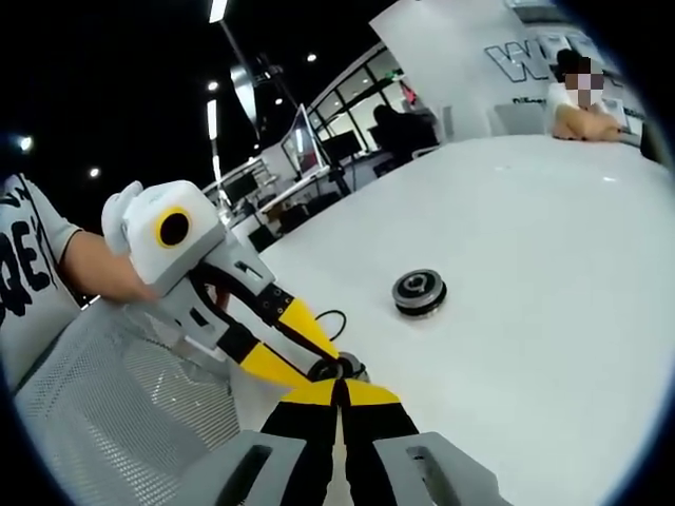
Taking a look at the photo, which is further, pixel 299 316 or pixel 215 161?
pixel 215 161

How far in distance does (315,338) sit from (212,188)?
5.192m

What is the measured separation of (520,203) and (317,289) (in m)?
0.296

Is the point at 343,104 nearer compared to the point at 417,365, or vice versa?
the point at 417,365

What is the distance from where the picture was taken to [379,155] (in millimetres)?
1975

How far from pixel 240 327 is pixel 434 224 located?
263mm

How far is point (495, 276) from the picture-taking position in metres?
0.154

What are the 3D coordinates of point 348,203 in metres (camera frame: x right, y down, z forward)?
(0.025, -0.183, 0.608)

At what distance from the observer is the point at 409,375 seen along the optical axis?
125mm

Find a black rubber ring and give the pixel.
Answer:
[338, 369]

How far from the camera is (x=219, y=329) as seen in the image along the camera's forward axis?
0.127 metres

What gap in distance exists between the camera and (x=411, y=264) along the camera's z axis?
0.228 m

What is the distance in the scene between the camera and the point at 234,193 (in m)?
3.227

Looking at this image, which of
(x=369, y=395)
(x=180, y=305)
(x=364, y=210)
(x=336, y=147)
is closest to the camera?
(x=369, y=395)

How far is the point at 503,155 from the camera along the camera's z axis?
1.383ft

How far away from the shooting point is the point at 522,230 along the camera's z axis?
177 millimetres

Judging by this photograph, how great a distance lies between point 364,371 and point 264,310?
7.7 cm

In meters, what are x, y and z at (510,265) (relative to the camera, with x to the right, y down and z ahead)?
(0.149, -0.003, 0.153)
